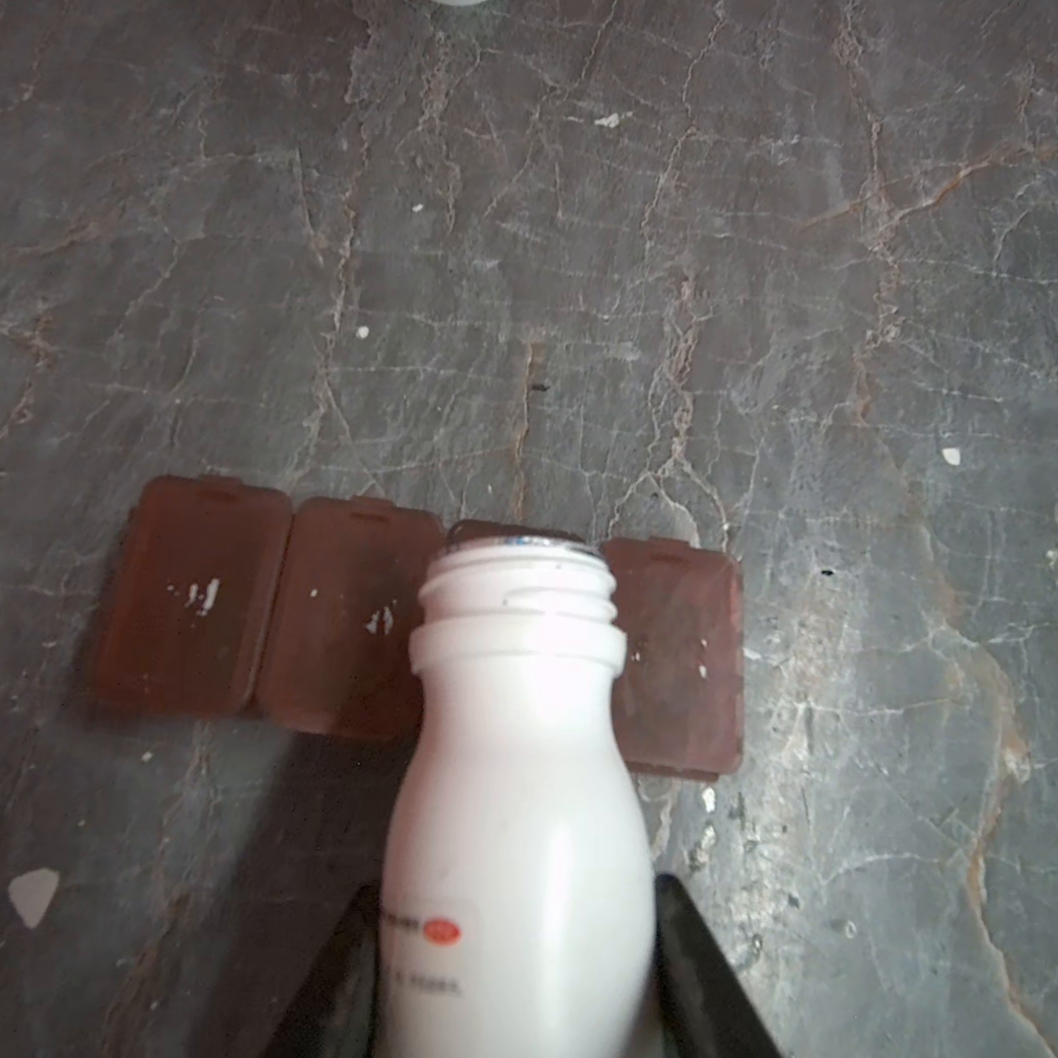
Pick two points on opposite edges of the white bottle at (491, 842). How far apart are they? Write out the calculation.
True span ≈ 3.1 cm
Opposite edges: (389, 835), (648, 853)
Span in the image = √((648 - 389)² + (853 - 835)²) = 260 px
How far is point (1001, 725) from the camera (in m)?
0.150
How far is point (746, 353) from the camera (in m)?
0.175
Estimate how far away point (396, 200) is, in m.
0.182
